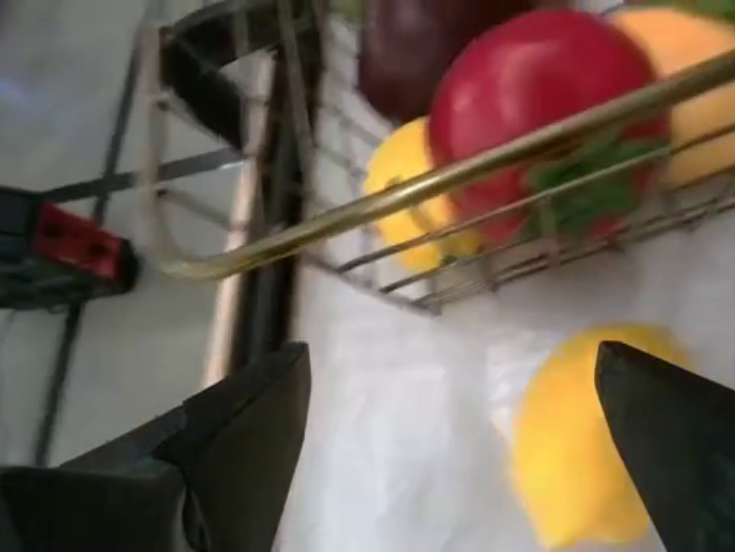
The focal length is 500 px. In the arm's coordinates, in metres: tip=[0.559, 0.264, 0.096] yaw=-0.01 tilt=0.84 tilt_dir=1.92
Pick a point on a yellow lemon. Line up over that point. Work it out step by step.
Yellow lemon: pixel (585, 437)
Where the gripper would land: (521, 420)
Gap right in the image ~ 0.024 m
Gap up in the image ~ -0.012 m
Image right, in the arm's axes = (cos(yaw), sin(yaw)) = (cos(-0.01), sin(-0.01)) = (1.000, -0.010)
Image up, in the arm's axes = (-sin(yaw), cos(yaw)) = (0.010, 1.000)
Move = gap right * image right + gap up * image up = 0.024 * (1.000, -0.010) + (-0.012) * (0.010, 1.000) = (0.024, -0.012) m
Target = tip + move = (0.559, 0.264) + (0.024, -0.012) = (0.583, 0.252) m
Length of the move = sqrt(0.024**2 + (-0.012)**2) = 0.027 m
Lined up before moving (within 0.02 m)? 0.027 >= 0.02, so no
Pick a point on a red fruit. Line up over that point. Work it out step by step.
Red fruit: pixel (541, 92)
Where the gripper would land: (521, 420)
Gap right in the image ~ 0.027 m
Gap up in the image ~ 0.062 m
Image right, in the arm's axes = (cos(yaw), sin(yaw)) = (cos(-0.01), sin(-0.01)) = (1.000, -0.010)
Image up, in the arm's axes = (-sin(yaw), cos(yaw)) = (0.010, 1.000)
Move = gap right * image right + gap up * image up = 0.027 * (1.000, -0.010) + 0.062 * (0.010, 1.000) = (0.028, 0.062) m
Target = tip + move = (0.559, 0.264) + (0.028, 0.062) = (0.587, 0.326) m
Length of the move = sqrt(0.028**2 + 0.062**2) = 0.068 m
Lined up before moving (within 0.02 m)? 0.068 >= 0.02, so no
